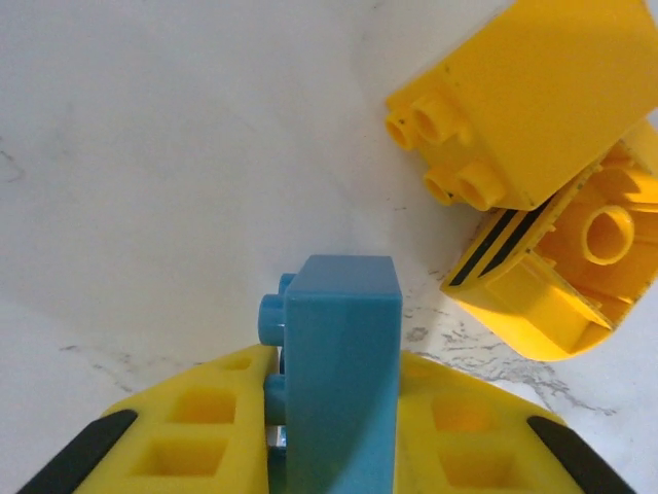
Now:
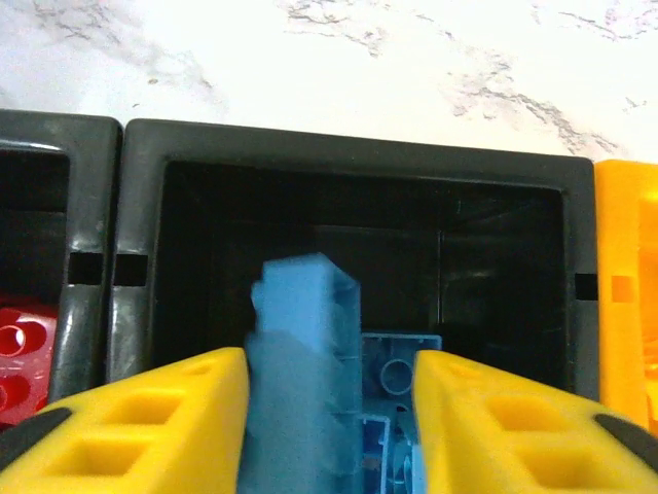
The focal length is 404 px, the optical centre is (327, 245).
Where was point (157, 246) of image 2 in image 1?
moved
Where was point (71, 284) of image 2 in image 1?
out of view
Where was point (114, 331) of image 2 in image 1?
out of view
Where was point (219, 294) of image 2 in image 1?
out of view
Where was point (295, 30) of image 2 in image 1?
out of view
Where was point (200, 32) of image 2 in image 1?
out of view
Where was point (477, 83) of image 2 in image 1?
out of view
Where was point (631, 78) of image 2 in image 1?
out of view
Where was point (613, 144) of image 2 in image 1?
out of view
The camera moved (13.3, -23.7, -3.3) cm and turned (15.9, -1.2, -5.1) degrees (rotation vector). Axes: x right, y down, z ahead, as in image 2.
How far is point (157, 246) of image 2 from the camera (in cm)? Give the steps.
Same point in image 1: it moved, so can't triangulate
Estimated depth ≈ 9.2 cm
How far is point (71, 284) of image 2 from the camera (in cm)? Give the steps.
Same point in image 1: out of view, so can't triangulate
Estimated depth ≈ 8.8 cm
